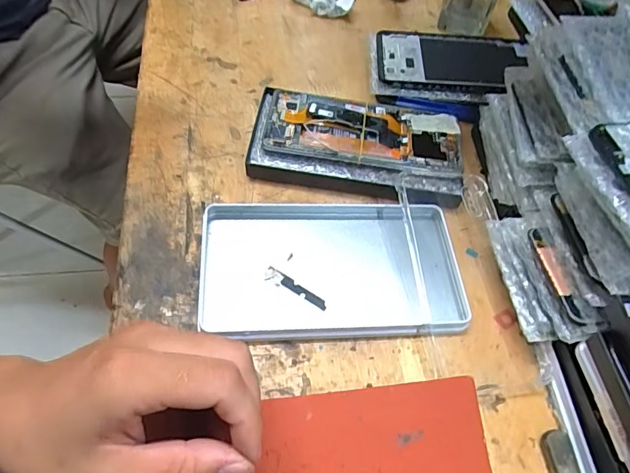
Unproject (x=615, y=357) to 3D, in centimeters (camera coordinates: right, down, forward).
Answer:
(16.6, 6.7, 25.8)

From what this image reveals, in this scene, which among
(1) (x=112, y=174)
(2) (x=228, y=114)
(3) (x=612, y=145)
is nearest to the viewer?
(3) (x=612, y=145)

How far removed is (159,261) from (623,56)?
0.321 m

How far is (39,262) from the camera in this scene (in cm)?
104.0

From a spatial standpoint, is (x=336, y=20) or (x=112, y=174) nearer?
(x=336, y=20)

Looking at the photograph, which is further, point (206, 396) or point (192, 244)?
point (192, 244)

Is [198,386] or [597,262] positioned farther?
[597,262]

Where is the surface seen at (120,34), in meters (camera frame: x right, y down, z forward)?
(-0.313, -0.326, 0.756)

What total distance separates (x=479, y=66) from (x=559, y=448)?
33.7cm

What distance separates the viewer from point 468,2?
491 millimetres

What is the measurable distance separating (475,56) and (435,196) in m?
0.169

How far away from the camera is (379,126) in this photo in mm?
385

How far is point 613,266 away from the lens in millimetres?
258

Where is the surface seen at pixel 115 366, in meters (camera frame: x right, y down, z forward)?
(-0.087, 0.057, 0.204)

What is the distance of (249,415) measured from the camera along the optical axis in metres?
0.215

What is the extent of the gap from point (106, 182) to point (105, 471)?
1.679ft

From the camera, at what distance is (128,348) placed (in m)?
0.212

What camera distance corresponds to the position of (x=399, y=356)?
0.311 m

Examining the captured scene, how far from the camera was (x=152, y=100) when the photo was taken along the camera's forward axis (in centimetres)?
40.8

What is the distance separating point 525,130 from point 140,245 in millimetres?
282

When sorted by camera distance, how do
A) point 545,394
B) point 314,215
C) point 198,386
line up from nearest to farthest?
point 198,386, point 545,394, point 314,215

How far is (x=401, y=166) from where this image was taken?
370mm

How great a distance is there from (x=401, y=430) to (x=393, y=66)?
30.6cm
